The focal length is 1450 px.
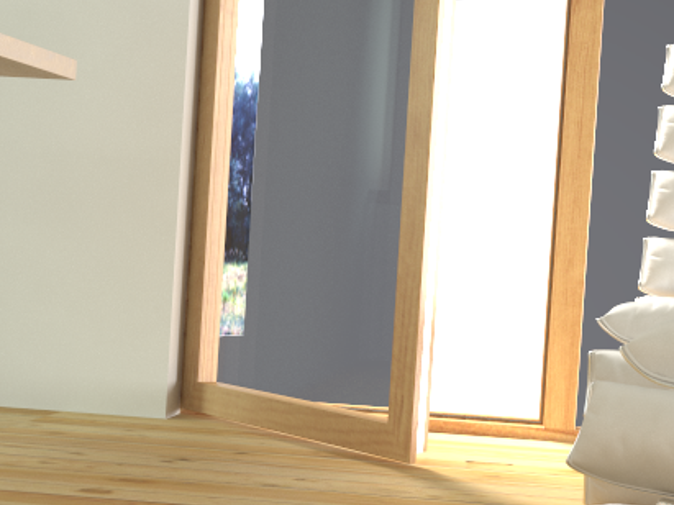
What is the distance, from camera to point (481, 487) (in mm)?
2826

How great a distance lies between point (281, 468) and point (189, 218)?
3.26ft

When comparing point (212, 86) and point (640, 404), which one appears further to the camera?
point (212, 86)

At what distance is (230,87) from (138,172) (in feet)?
1.02

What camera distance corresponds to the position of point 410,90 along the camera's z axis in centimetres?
305

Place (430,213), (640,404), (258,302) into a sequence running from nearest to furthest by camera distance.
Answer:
1. (640,404)
2. (430,213)
3. (258,302)

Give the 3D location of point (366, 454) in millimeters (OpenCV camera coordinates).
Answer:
(66, 446, 3195)

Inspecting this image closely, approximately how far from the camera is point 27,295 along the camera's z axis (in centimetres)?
370

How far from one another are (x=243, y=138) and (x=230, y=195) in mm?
148

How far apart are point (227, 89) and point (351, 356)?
848 millimetres

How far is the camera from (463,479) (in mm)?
2916

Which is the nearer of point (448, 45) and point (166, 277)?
point (448, 45)

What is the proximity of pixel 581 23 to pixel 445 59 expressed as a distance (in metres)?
0.71

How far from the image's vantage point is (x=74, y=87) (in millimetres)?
3684

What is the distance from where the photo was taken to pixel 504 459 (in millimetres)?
3230

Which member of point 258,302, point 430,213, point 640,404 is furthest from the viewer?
point 258,302

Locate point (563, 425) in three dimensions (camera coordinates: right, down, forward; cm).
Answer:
(57, 43, 361)

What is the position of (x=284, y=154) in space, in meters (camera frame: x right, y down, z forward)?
(-0.12, -0.23, 3.45)

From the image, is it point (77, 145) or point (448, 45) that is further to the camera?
point (77, 145)

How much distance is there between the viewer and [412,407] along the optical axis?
2997 millimetres

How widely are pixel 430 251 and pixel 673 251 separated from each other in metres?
0.53

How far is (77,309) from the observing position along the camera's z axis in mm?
3680

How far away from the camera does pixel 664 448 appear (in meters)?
1.74
